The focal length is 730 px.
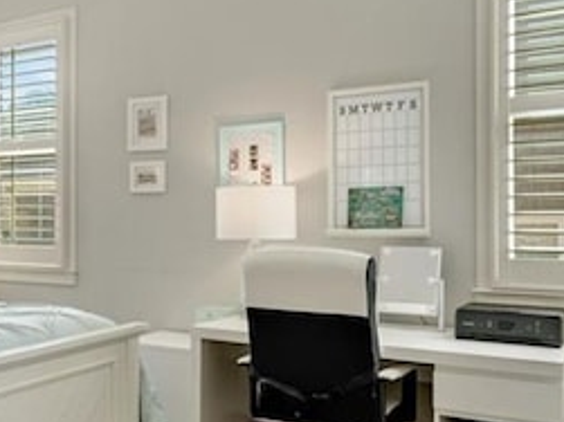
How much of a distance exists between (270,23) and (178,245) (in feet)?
4.00

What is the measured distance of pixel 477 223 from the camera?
3311 millimetres

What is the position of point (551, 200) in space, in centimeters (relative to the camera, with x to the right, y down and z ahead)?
(103, -4, 323)

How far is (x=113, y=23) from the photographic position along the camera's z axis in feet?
13.3

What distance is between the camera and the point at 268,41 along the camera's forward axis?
12.2 feet

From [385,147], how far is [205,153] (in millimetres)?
914

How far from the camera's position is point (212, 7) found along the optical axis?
3.84 m

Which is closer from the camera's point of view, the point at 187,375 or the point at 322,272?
the point at 322,272

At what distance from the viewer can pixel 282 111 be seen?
12.0ft

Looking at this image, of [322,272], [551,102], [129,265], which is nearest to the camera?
[322,272]

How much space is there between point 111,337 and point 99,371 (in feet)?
0.44

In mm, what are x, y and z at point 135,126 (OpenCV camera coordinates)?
(-810, -468, 3989)

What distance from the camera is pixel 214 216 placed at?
3806 mm

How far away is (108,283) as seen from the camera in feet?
13.3

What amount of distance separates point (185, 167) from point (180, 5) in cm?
86

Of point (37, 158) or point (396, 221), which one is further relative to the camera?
point (37, 158)

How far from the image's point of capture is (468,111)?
11.0ft

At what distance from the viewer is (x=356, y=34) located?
3.54 meters

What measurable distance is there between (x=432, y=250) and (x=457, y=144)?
459 mm

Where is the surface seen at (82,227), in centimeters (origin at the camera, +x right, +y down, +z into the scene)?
(-116, 10, 413)

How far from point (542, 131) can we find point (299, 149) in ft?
3.31

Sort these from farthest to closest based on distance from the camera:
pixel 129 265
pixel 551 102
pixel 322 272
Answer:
pixel 129 265, pixel 551 102, pixel 322 272

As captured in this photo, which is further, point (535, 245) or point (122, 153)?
point (122, 153)
